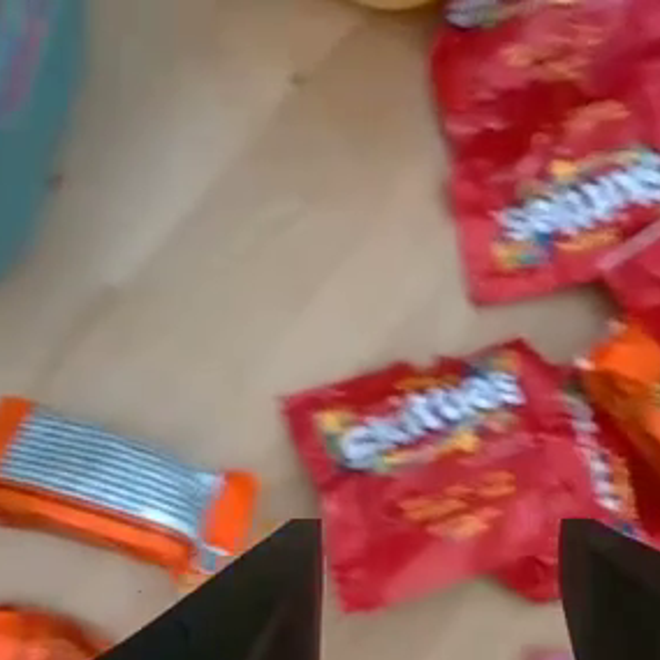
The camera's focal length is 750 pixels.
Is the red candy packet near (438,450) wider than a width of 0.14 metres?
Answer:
No.
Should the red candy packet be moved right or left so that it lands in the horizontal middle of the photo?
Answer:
Left.
